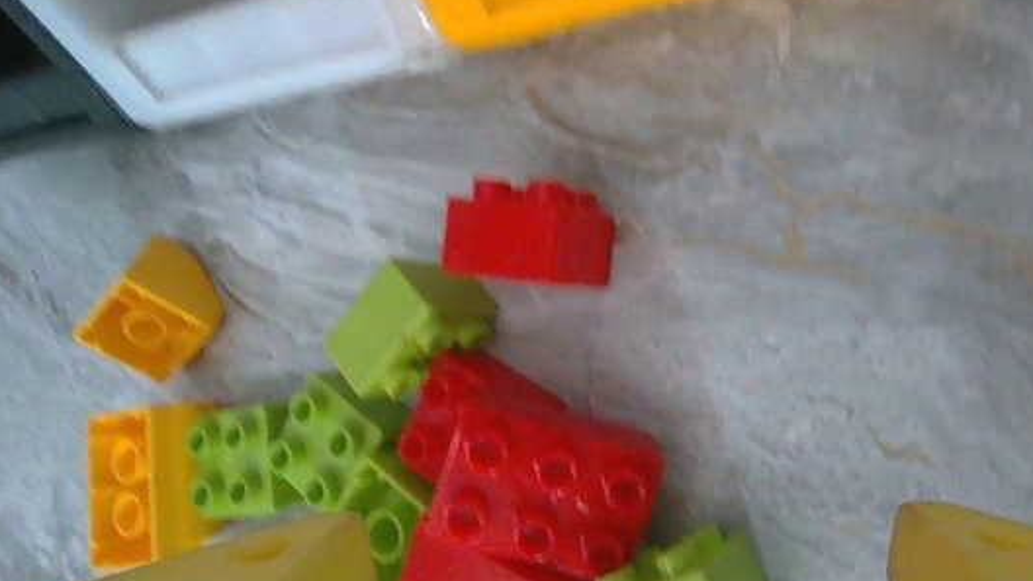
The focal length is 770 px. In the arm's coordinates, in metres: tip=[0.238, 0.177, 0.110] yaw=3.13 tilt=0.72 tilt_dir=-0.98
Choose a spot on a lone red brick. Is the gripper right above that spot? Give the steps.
Lone red brick: at (529, 229)
Spot straight below the gripper: (808, 453)
Offset right in the image ≈ -0.054 m
Offset up in the image ≈ 0.052 m
Image right, in the arm's axes = (cos(yaw), sin(yaw)) = (cos(3.13), sin(3.13)) = (-1.000, 0.012)
Image up, in the arm's axes = (-sin(yaw), cos(yaw)) = (-0.012, -1.000)
Move = offset right · image right + offset up · image up = -0.054 · (-1.000, 0.012) + 0.052 · (-0.012, -1.000) = (0.053, -0.053) m
New position = tip + move = (0.238, 0.177) + (0.053, -0.053) = (0.291, 0.124) m
Distance to move = √(0.053² + (-0.053)²) = 0.075 m
Lined up (within 0.02 m)? 0.075 ≥ 0.02, so no
